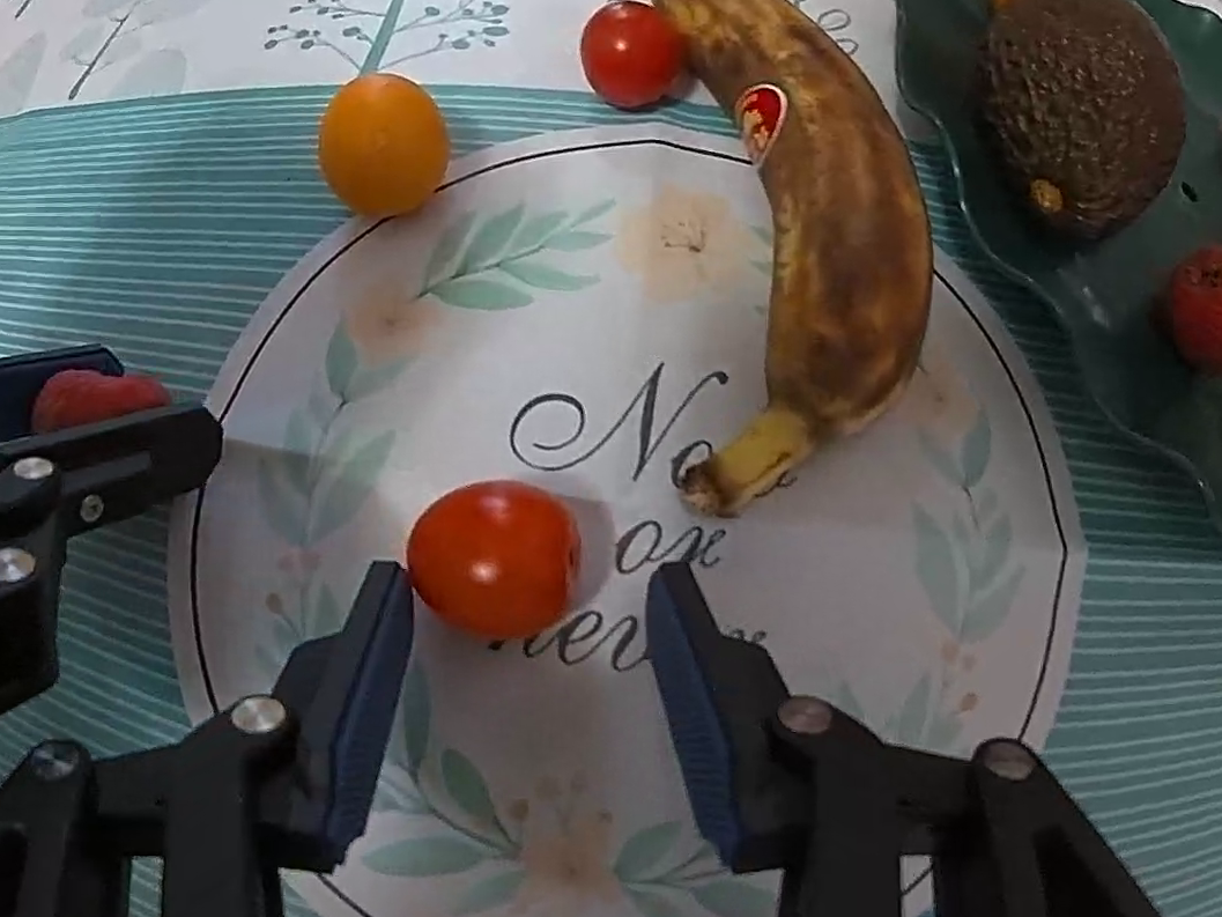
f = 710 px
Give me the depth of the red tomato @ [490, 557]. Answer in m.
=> roughly 0.114 m
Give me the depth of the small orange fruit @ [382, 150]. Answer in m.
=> roughly 0.148 m
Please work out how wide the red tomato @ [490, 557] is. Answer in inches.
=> roughly 1.2 in
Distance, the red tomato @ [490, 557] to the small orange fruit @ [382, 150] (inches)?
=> roughly 3.6 in
